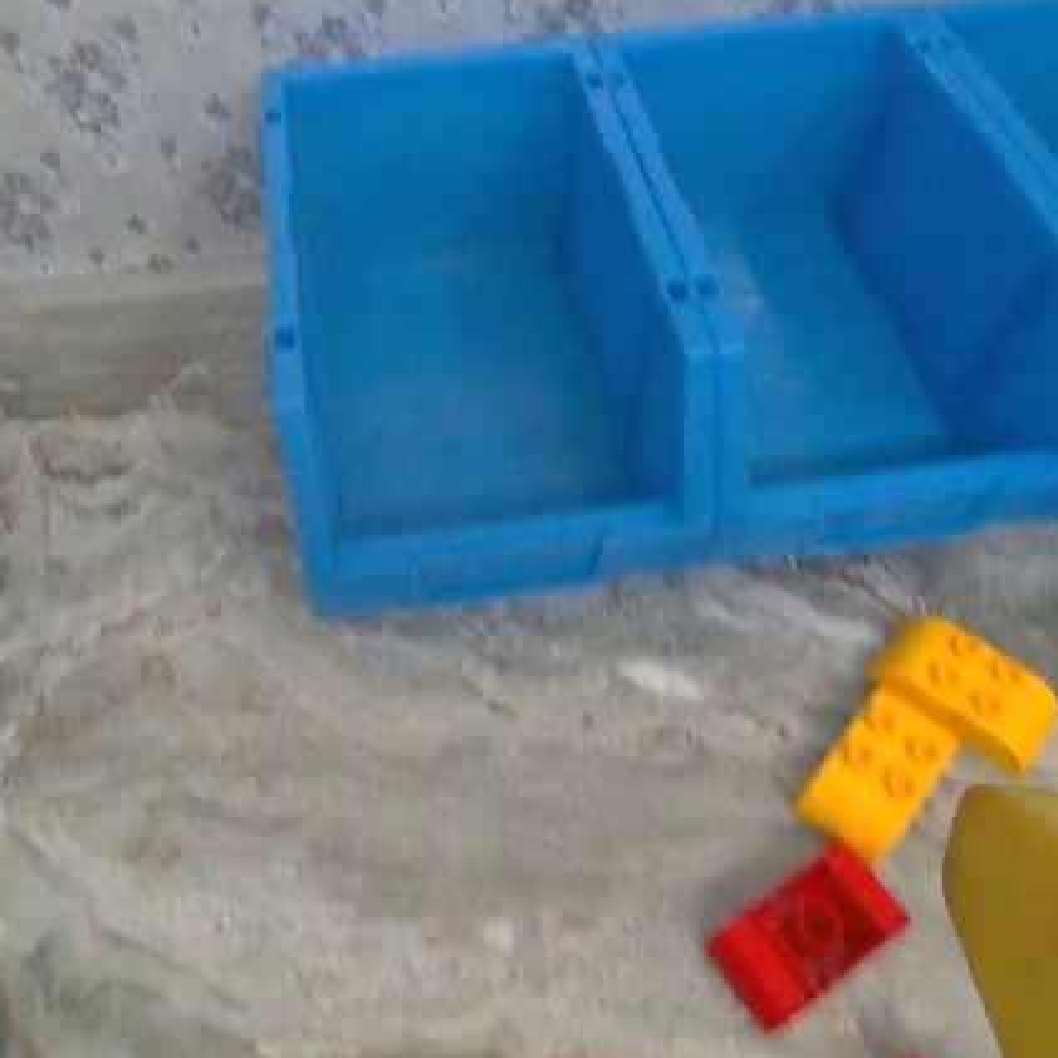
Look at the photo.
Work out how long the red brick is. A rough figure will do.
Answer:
Maybe 6 centimetres.
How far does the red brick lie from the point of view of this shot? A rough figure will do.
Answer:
About 31 centimetres.
